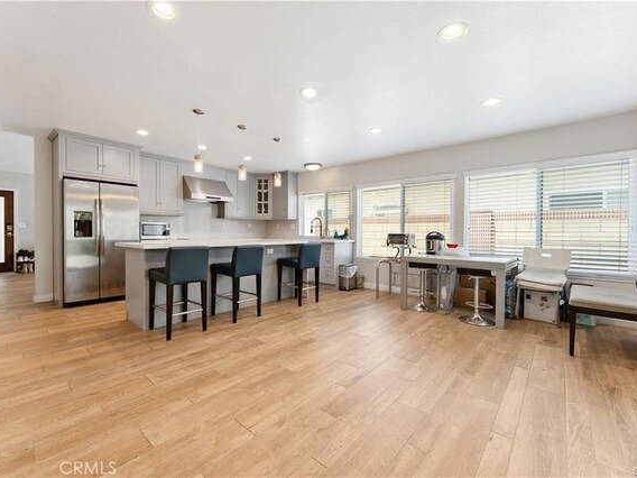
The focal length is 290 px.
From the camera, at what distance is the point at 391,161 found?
5.39 metres

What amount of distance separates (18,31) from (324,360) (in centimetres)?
329

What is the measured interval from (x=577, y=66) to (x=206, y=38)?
116 inches

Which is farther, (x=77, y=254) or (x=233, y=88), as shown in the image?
(x=77, y=254)

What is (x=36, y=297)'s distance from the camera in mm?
4226

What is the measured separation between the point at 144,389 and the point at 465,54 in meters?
3.40

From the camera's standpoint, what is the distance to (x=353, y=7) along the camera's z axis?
178 cm

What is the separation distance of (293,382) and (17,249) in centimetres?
921

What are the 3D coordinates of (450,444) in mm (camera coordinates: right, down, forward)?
(675, 1059, 1523)

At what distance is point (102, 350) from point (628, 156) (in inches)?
233

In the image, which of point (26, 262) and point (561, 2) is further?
point (26, 262)

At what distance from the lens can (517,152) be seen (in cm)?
414

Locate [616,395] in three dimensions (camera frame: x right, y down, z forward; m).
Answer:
(1.98, 1.04, 2.01)

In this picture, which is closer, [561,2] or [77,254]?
[561,2]

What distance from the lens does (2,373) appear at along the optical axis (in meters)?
2.12

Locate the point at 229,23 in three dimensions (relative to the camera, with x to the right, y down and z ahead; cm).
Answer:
(-59, -142, 190)

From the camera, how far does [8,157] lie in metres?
6.36

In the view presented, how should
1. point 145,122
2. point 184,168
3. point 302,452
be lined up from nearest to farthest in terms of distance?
1. point 302,452
2. point 145,122
3. point 184,168

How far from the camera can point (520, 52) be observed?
7.42 ft

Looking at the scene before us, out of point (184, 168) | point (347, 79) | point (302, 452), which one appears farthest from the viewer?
point (184, 168)

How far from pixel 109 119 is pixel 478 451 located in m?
4.68

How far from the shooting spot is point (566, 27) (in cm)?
200

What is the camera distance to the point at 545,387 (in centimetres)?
211
